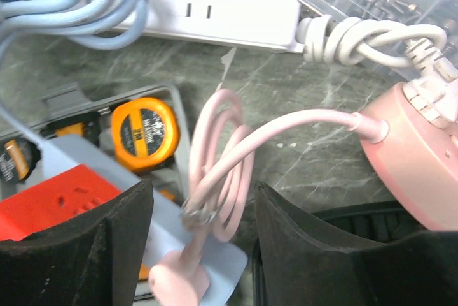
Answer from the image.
To push the white plug @ 441,76 off the nearer of the photo's left and right edges, which side of it do I poke, right or left? -> Left
To tow the rounded pink socket block @ 411,166 toward the nearer side edge of the picture, do you pull it left? -> No
Suppose the white plug @ 441,76 is slid to the right in the camera's view while the gripper stays still. Relative to the gripper, is the white plug @ 441,76 moving toward it or away from it? -> Away from it
Were the rounded pink socket block @ 411,166 exchanged with an item placed at the very middle of the picture, in which direction, right or left, would the rounded pink socket block @ 411,166 be carried? -> Left
